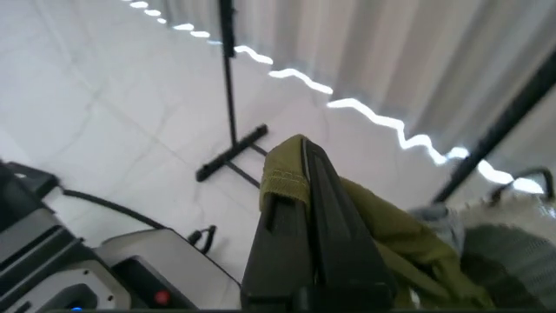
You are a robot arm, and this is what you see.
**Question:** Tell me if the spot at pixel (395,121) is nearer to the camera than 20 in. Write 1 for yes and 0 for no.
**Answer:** 0

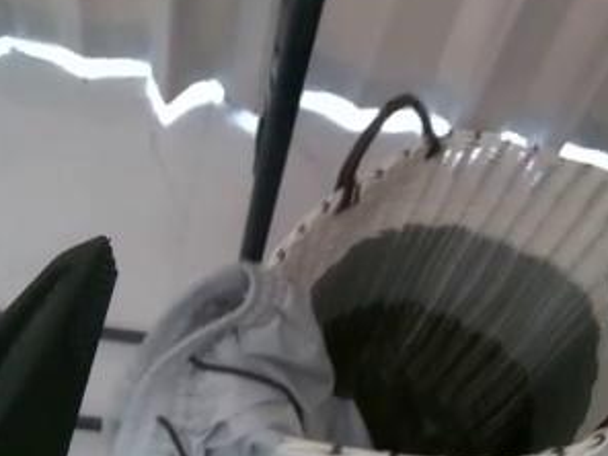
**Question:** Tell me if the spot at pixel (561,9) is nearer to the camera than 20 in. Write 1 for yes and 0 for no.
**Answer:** 0

